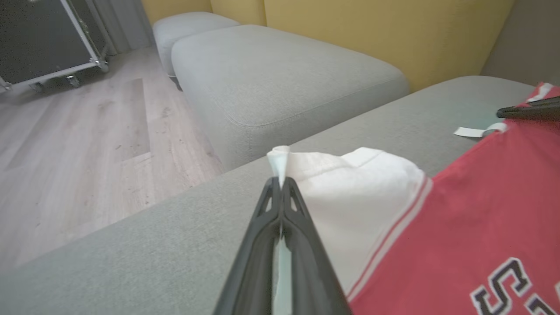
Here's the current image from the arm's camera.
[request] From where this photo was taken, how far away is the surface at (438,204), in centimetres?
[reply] approx. 21.0 centimetres
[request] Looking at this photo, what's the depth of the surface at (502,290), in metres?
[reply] approx. 0.154 metres
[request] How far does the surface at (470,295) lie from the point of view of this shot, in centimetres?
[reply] approx. 15.4 centimetres
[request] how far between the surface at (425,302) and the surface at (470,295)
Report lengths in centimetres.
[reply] approx. 3.6 centimetres
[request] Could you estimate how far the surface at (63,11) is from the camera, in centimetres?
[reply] approx. 148.6 centimetres
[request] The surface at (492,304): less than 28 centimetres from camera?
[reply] yes
